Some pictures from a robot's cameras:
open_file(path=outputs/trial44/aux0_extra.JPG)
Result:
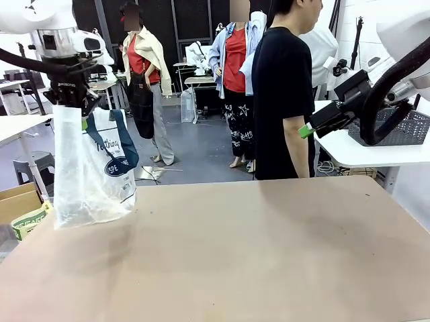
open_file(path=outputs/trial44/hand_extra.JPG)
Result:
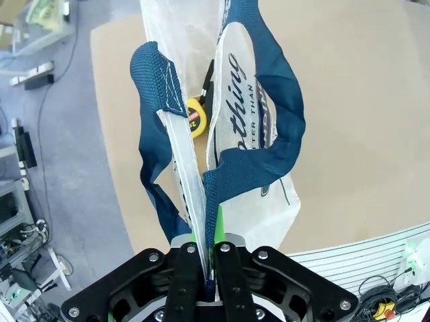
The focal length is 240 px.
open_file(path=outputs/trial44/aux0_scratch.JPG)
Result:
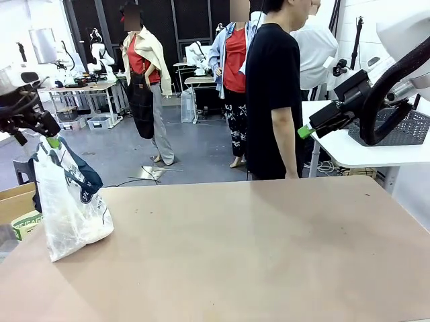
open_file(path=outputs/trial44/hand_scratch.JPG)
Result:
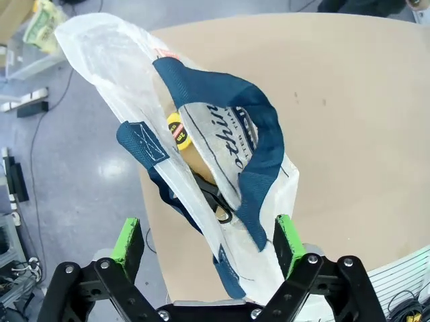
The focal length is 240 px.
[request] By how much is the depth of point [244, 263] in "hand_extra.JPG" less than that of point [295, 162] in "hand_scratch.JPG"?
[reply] 13.4 in
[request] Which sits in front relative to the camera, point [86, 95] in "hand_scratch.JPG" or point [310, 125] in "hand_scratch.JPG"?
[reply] Point [310, 125] in "hand_scratch.JPG"
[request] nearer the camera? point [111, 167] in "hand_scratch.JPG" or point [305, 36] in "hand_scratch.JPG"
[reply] Point [305, 36] in "hand_scratch.JPG"
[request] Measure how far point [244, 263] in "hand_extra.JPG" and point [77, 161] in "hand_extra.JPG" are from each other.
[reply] About 68.6 in
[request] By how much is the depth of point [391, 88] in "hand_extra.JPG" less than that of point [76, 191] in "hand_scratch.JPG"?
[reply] 38.6 in
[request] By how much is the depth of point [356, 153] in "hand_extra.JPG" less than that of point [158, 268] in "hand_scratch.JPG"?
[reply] 37.5 in
